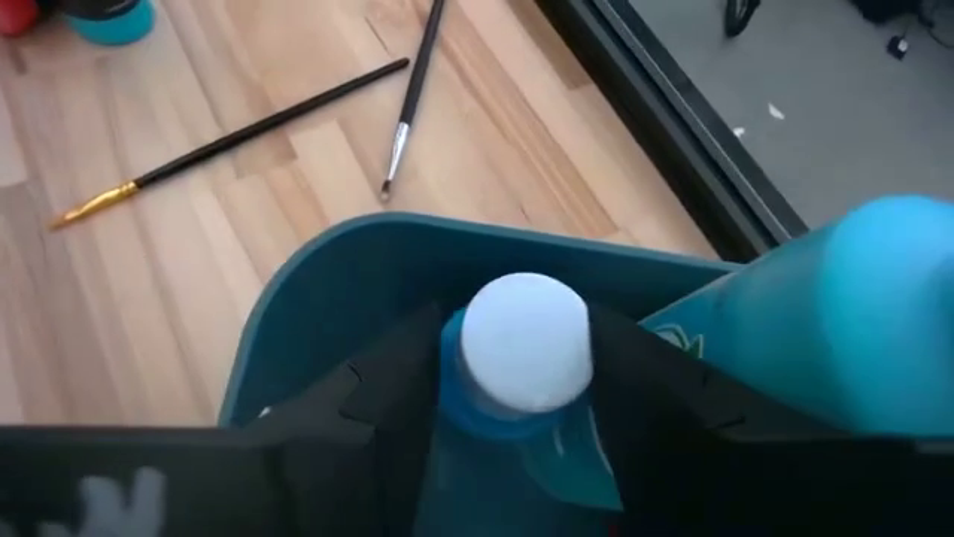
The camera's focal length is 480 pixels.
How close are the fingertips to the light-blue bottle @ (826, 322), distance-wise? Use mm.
60 mm.

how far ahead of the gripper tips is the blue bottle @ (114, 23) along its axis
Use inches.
5.2 in.

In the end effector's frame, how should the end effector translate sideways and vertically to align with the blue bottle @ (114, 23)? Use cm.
16.4 cm left, 8.3 cm up.

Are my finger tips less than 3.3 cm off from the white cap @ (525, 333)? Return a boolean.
True

